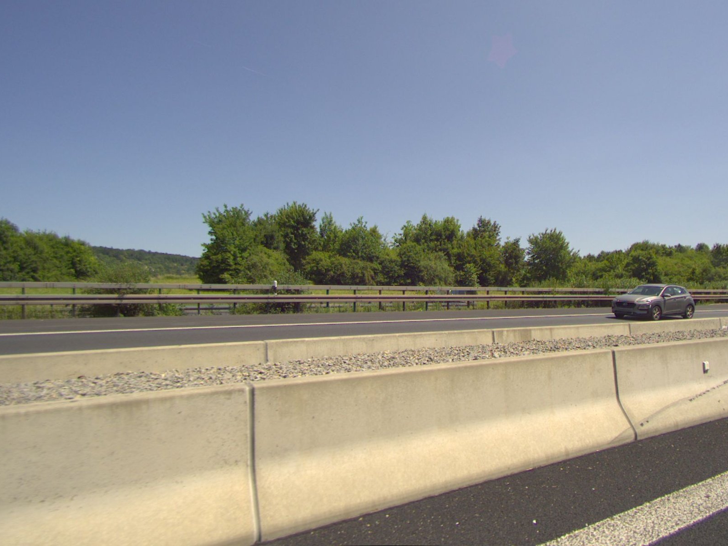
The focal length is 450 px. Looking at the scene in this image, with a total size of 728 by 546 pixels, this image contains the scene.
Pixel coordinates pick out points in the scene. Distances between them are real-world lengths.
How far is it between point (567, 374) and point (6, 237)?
72.1 metres

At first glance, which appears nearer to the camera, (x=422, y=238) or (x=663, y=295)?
(x=663, y=295)

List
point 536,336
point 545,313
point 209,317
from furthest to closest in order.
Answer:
1. point 545,313
2. point 209,317
3. point 536,336

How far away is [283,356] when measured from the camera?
531 cm

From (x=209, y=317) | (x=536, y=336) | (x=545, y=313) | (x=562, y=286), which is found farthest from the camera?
(x=562, y=286)

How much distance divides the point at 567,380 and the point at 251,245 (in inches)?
1599

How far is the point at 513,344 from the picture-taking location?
6.20m

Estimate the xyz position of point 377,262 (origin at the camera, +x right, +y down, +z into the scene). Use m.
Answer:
(1.43, -1.03, 45.67)

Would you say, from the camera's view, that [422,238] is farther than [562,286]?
Yes

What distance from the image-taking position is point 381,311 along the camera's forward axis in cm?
1850

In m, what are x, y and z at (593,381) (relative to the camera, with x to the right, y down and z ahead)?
(2.18, 0.99, 4.12)

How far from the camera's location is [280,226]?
5298 centimetres

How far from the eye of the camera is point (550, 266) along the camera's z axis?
55.1m

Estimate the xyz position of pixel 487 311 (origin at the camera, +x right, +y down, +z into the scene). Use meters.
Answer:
(5.46, 1.64, 19.37)

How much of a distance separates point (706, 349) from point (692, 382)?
52 cm

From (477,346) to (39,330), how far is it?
11.1 m

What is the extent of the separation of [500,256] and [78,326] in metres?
47.7

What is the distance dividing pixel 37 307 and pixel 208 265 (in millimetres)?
23346

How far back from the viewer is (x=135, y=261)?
17516 mm

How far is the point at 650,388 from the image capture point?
14.8ft

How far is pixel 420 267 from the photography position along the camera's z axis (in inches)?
1853

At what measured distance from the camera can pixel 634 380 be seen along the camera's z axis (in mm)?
4409
